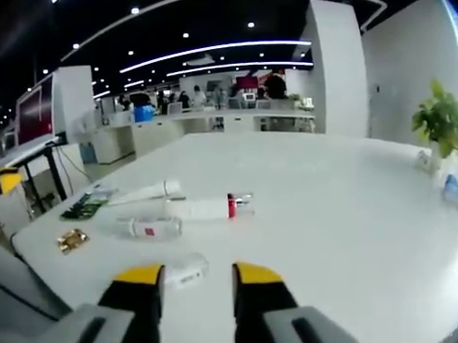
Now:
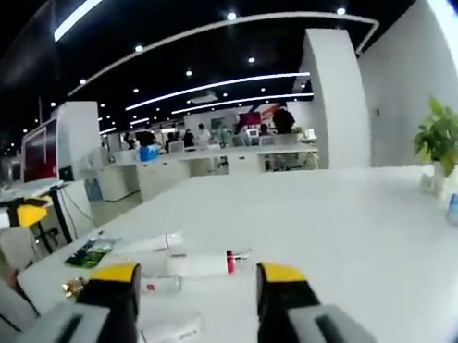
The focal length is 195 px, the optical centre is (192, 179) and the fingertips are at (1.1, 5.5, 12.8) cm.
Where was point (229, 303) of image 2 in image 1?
[232, 246]
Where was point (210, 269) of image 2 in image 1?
[211, 213]
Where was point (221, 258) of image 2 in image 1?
[222, 201]
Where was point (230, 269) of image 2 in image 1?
[231, 214]
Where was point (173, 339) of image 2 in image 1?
[174, 283]
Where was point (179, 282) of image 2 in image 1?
[179, 225]
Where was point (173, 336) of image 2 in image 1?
[174, 279]
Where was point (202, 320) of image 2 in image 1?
[204, 262]
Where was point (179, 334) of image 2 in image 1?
[181, 277]
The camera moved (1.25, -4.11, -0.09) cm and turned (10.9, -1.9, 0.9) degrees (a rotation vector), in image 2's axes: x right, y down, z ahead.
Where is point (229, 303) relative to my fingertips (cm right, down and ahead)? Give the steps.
Same point in image 1: (232, 246)
Lens distortion: too large to triangulate
Estimated depth ≈ 25.7 cm
Right of the camera ≈ 5.8 cm
Down from the camera ≈ 19.5 cm
Offset = (right, down, depth) − fingertips = (5.8, 19.5, 25.7) − (1.1, 5.5, 12.8) = (4.7, 14.0, 12.9) cm
Would the fingertips close on that exact spot? no
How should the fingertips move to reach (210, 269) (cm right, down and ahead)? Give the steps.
Same point in image 1: (211, 213)
Lens distortion: too large to triangulate
Estimated depth ≈ 32.5 cm
Right of the camera ≈ 3.2 cm
Down from the camera ≈ 16.3 cm
Offset = (right, down, depth) − fingertips = (3.2, 16.3, 32.5) − (1.1, 5.5, 12.8) = (2.1, 10.8, 19.7) cm
Would the fingertips close on that exact spot? no
